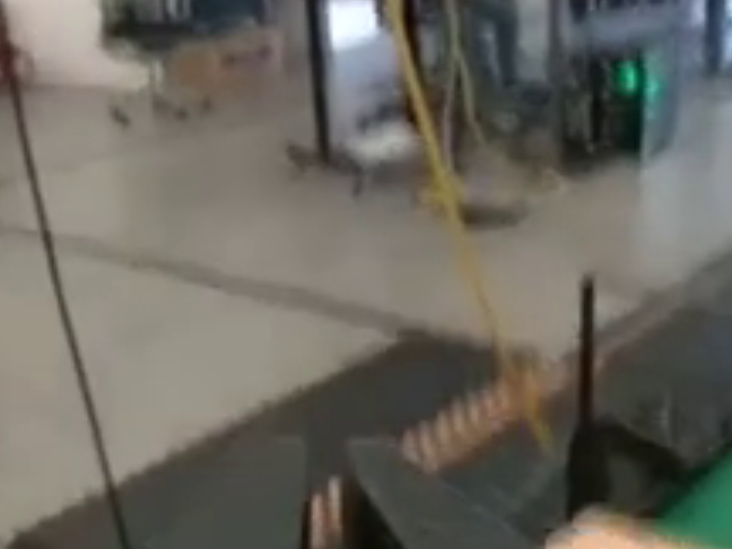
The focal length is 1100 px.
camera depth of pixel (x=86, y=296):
3.79 m
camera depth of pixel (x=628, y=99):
4.95 m
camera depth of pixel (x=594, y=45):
4.99 m
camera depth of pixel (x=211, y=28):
6.00 m
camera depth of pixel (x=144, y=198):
4.98 m
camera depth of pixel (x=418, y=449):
2.62 m
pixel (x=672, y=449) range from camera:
0.70 m
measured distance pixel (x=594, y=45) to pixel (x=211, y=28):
2.12 m
